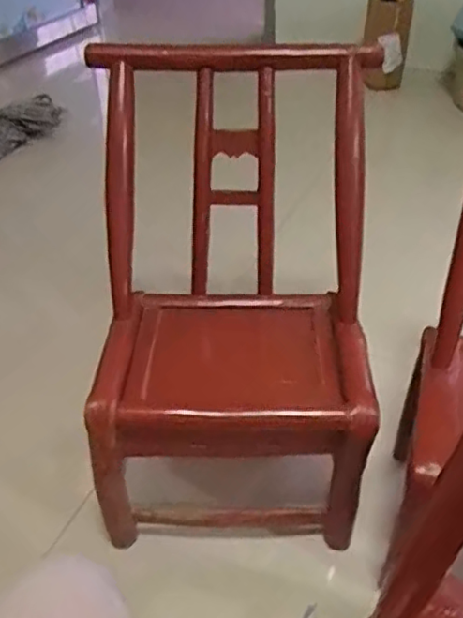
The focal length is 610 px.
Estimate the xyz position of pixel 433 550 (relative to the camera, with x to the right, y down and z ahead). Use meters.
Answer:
(0.134, 0.160, 0.412)

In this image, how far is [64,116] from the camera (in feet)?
6.661

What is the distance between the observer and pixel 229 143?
0.871 m

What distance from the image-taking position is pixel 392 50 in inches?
83.57

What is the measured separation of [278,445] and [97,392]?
0.251 meters

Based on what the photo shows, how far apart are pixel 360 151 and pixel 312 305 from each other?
24.8 centimetres

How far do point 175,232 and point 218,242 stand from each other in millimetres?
504

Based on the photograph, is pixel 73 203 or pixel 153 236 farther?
pixel 73 203

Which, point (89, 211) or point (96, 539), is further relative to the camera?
point (89, 211)

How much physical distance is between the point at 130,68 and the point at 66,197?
1.001 meters

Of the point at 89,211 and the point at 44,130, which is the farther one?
the point at 44,130

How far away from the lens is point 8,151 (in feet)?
6.196

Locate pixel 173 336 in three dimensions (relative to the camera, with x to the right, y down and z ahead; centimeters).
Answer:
(-8.9, 4.2, 95.0)

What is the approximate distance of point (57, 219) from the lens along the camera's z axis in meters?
1.749

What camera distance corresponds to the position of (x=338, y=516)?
896mm

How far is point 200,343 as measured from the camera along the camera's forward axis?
3.159 ft

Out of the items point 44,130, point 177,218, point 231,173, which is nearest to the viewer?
point 231,173

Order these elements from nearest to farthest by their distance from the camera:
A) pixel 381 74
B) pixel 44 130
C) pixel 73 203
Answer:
1. pixel 73 203
2. pixel 44 130
3. pixel 381 74

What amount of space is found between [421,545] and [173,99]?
1.093m

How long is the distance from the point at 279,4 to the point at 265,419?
228.9 centimetres

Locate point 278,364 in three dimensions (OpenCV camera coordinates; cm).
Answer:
(7.4, 8.6, 96.3)

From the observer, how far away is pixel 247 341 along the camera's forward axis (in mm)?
965

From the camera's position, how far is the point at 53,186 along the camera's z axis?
177.8 cm
